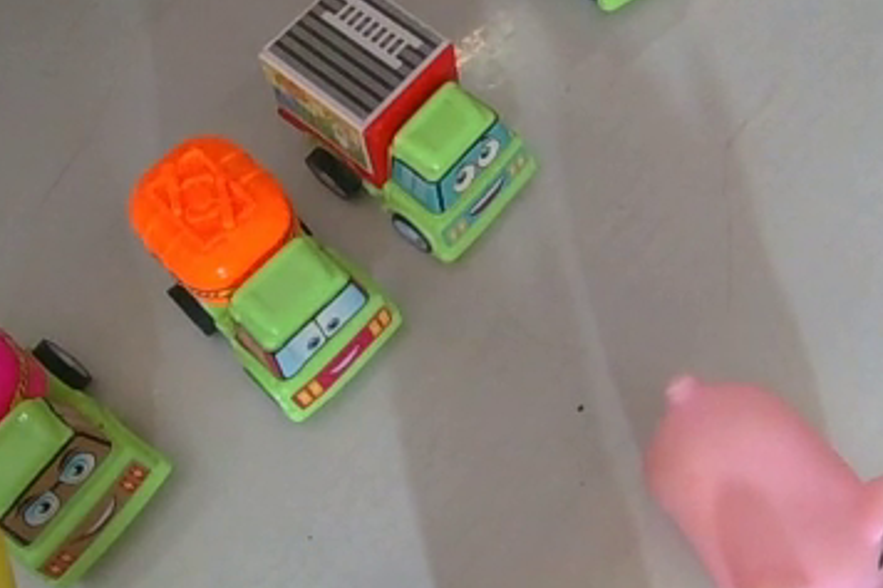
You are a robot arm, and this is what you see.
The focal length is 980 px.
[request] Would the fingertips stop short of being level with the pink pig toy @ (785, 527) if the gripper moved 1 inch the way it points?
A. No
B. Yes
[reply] B
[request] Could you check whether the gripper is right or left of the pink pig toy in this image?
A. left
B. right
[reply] A
